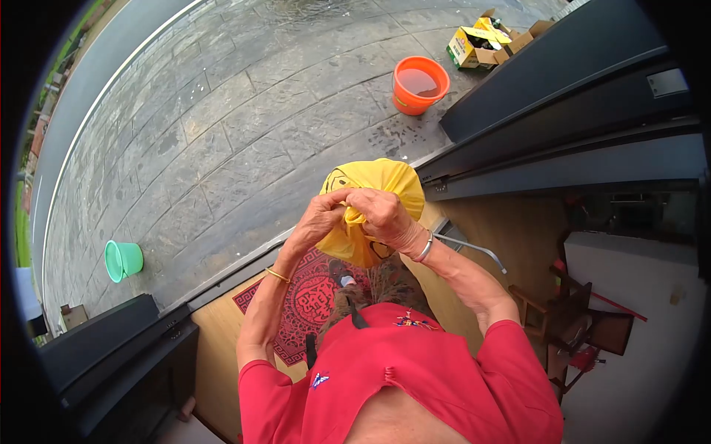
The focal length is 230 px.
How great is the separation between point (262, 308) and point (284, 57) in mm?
1620

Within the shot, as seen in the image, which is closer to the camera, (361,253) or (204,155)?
(361,253)

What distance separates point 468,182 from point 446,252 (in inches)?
24.06

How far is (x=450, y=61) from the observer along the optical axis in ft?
4.261

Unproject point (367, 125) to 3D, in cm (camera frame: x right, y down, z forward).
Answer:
(1.2, -59.5, 125.5)

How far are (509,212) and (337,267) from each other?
3.812ft

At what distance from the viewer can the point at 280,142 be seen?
3.951ft

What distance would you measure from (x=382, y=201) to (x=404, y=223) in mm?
52

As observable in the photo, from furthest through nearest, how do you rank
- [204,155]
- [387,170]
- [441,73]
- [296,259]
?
[204,155] → [441,73] → [387,170] → [296,259]

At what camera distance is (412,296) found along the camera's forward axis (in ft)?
1.908

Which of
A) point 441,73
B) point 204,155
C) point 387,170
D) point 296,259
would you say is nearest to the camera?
point 296,259

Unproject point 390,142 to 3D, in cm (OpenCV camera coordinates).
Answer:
(14.7, -48.5, 126.1)

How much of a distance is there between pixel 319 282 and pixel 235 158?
0.905m

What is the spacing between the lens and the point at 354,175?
430mm

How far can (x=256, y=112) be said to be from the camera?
3.895ft

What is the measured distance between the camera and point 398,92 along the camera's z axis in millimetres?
1051

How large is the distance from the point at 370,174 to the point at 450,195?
2.319ft

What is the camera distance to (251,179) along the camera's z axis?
1.204m

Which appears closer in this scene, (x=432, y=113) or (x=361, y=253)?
(x=361, y=253)

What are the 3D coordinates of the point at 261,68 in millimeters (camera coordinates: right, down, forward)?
(-723, -1102, 1188)

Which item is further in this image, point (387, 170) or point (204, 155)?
point (204, 155)

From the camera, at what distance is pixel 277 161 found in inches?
47.52

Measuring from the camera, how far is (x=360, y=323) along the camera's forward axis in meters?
0.399
